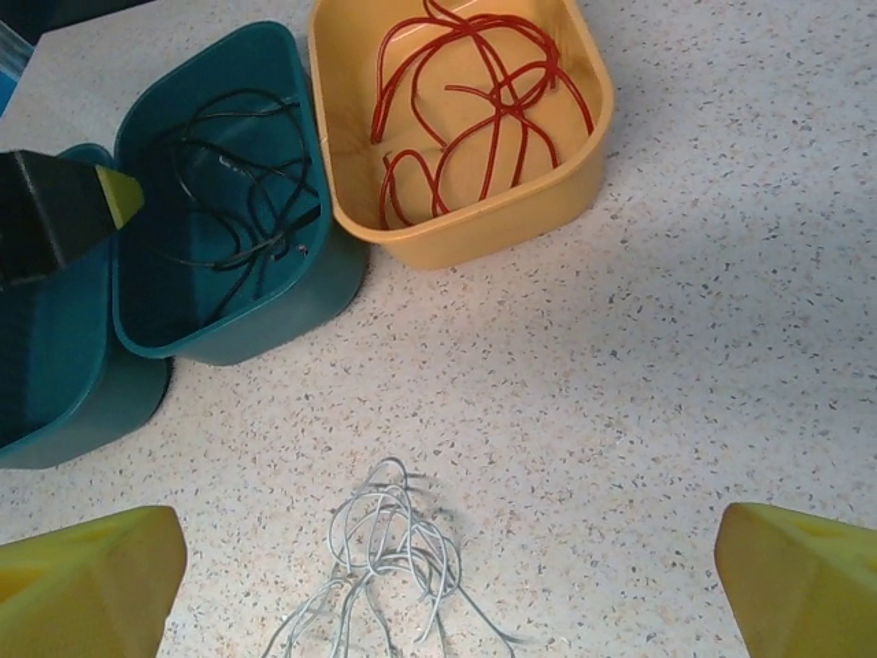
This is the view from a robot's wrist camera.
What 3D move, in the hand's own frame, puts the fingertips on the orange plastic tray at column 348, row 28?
7.2 centimetres left, then 10.2 centimetres up, then 39.0 centimetres forward

